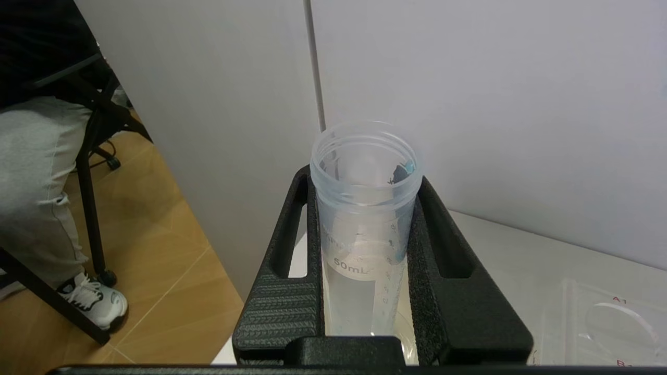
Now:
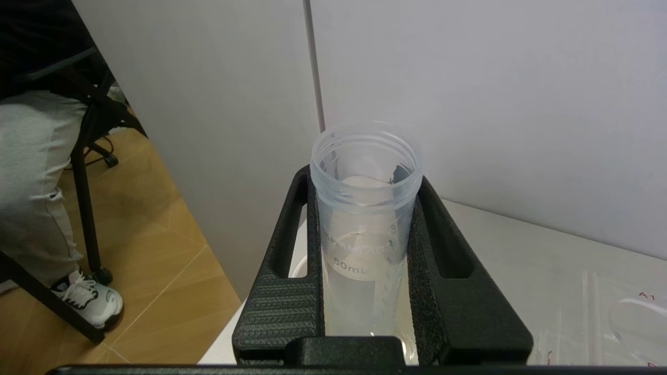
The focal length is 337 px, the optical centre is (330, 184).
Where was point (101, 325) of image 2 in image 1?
[106, 326]
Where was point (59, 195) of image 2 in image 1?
[65, 199]
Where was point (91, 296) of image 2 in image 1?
[97, 297]
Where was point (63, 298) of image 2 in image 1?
[69, 299]
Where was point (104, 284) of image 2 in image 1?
[109, 286]
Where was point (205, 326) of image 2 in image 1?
[208, 327]
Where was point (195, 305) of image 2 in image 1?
[198, 307]
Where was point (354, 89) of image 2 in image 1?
[356, 105]
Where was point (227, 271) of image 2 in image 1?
[231, 273]
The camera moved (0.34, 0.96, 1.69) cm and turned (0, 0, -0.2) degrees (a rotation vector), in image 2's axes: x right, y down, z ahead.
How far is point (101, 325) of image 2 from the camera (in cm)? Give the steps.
Match in image 1: (106, 326)
Lens distortion: small
Without the rotation = (106, 326) rotated by (0, 0, 0.2) degrees = (106, 325)
Disparity in x = 106 − 101 = 5 px, too small to triangulate
Depth by eye ≈ 107.6 cm
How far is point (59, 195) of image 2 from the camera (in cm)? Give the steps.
Match in image 1: (65, 199)
Lens distortion: small
Without the rotation = (65, 199) rotated by (0, 0, 0.2) degrees = (65, 198)
Disparity in x = 65 − 59 = 6 px, too small to triangulate
Depth by eye ≈ 90.6 cm
